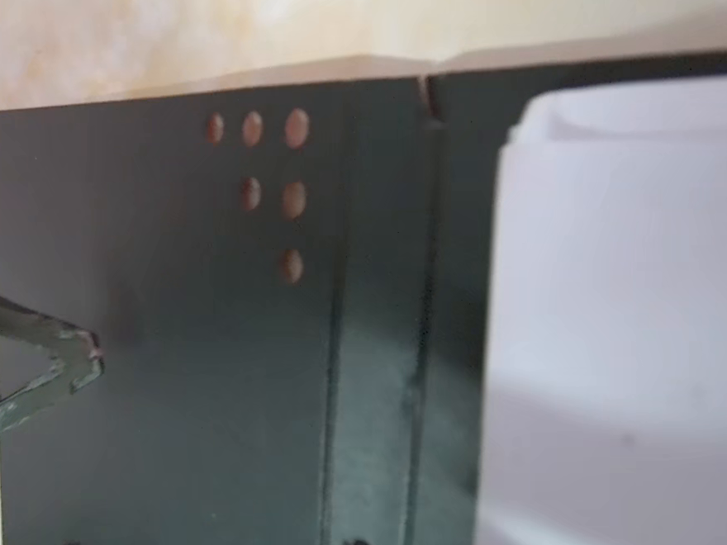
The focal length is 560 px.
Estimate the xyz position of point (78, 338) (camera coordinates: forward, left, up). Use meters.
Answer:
(0.167, 0.093, -0.021)

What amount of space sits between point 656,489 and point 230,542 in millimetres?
109

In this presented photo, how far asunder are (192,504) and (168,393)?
0.033 metres

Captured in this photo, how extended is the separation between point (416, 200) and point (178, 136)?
7.9cm

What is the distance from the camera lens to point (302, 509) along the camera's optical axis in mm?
140

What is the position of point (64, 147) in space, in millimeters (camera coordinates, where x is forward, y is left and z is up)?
(196, 117, 46)

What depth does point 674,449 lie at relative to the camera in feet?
0.311

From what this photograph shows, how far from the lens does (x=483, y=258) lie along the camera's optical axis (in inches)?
4.29

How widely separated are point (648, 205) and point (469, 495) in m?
0.056

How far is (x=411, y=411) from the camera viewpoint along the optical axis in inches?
4.73

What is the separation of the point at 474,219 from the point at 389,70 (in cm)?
3.4

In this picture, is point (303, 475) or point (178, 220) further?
point (178, 220)

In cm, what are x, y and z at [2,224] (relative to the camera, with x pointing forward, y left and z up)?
(23.9, 17.7, 2.2)

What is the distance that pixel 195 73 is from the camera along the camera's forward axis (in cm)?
15.2

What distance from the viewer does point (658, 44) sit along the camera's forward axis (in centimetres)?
9.5

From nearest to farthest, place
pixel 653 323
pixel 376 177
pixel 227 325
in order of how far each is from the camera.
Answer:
pixel 653 323
pixel 376 177
pixel 227 325

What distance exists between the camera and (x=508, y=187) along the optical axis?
106 mm

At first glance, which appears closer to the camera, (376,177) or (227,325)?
(376,177)

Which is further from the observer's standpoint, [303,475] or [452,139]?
[303,475]

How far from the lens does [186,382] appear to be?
6.42 inches

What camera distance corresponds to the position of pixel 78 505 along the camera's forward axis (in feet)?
0.717

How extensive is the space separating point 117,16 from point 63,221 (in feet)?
0.257

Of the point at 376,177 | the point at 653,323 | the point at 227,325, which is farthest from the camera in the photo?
the point at 227,325
